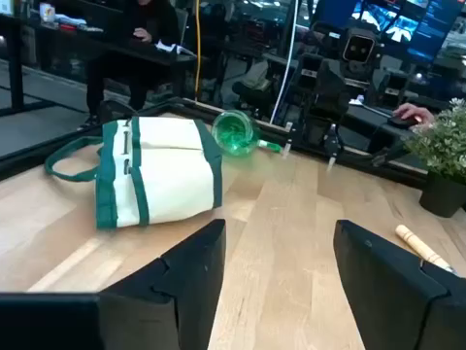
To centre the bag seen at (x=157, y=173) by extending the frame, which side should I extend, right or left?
left
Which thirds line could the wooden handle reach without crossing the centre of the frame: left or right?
right
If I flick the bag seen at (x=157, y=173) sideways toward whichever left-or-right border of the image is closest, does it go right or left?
left
